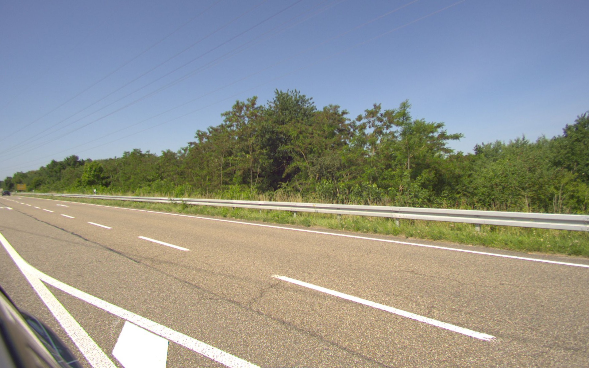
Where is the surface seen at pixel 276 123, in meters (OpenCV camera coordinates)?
(-1.28, -5.66, 30.02)

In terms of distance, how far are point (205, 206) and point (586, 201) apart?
2126 cm

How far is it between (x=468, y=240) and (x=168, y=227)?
965 cm

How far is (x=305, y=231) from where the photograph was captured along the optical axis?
9583mm

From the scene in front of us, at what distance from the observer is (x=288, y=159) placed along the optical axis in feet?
107

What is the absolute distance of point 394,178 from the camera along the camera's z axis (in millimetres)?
17456

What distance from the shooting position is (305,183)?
26.1 metres

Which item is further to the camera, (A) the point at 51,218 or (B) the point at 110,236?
(A) the point at 51,218

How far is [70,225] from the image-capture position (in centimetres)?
1238

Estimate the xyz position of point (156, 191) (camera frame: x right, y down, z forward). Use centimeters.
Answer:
(-1340, 82, 3077)

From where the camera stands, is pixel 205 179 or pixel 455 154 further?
pixel 205 179

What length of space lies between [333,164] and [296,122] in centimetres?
1075

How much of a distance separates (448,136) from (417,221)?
10927 mm

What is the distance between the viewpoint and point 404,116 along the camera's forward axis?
49.3ft

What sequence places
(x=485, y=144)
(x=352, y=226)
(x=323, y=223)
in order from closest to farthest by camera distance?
(x=352, y=226), (x=323, y=223), (x=485, y=144)

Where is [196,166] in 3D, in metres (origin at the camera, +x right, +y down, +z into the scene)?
(-13.41, -2.34, 43.88)

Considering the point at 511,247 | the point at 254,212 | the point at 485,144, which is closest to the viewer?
the point at 511,247

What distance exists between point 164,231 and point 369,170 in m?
9.79

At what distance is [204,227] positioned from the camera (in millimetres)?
10926

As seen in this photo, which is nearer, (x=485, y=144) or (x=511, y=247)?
(x=511, y=247)

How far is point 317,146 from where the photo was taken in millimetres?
29416

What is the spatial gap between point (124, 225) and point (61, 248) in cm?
465

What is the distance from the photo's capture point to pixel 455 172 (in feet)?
53.8
